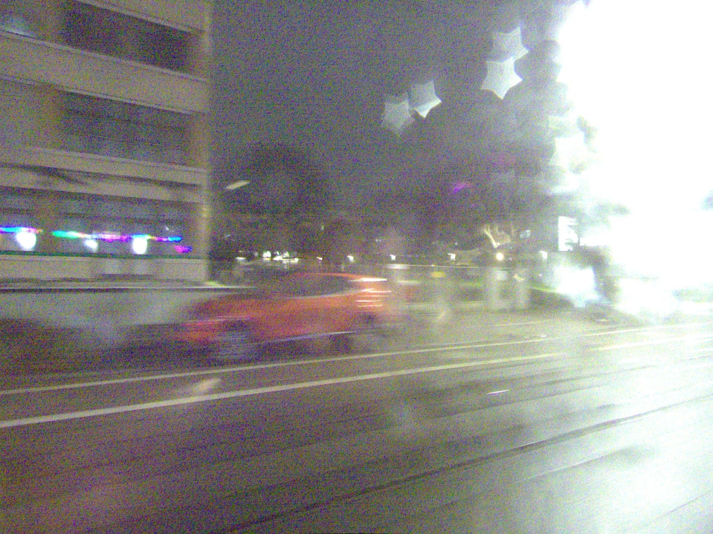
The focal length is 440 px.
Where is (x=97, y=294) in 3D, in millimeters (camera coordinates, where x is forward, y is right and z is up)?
(11149, -6582, -688)

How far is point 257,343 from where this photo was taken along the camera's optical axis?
813cm

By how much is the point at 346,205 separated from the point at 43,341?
27723 mm

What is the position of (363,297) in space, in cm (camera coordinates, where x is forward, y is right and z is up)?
(909, 15, -61)

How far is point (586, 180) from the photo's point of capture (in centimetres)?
1738

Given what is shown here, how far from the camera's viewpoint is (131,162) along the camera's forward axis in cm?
1954

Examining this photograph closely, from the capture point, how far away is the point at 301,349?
900 centimetres

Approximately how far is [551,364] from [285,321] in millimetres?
4828

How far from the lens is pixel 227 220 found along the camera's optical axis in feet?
190

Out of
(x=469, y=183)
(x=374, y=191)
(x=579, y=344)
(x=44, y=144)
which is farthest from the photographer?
(x=374, y=191)

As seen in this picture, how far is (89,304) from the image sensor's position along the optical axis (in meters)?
11.1

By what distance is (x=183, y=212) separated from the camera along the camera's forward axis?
21179mm

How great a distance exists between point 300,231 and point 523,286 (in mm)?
27119

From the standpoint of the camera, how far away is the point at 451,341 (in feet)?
34.1

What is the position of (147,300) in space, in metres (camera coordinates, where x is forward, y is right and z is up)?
(11.77, -5.62, -0.86)

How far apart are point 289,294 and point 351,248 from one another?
2818 cm

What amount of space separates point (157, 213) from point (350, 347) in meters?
14.9

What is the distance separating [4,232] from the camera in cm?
1771

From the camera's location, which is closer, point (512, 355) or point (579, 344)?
point (512, 355)

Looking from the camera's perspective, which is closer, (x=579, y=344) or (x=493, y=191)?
(x=579, y=344)

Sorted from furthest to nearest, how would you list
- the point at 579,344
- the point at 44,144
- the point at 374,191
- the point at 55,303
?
the point at 374,191 → the point at 44,144 → the point at 55,303 → the point at 579,344

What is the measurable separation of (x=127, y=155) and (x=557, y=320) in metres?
18.8
